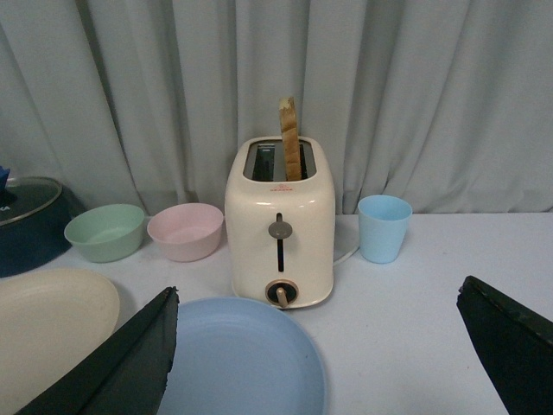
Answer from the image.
how far r the fingers from the cream plate seen at (47, 332)
[1] 43.3cm
[2] 24.1cm
Answer: 1
need to line the fingers up with the light blue plate seen at (243, 358), which way, left or right?
[1] left
[2] right
Answer: 1
Looking down the gripper's axis, how far ahead of the tips is the light blue plate seen at (243, 358)?
[1] 11.7cm
[2] 16.7cm
Answer: 2
How much higher or lower than the tool line is the light blue plate seen at (243, 358), as seen by the wrist camera?
[1] down: 25.5cm
[2] up: 25.5cm
Answer: 1
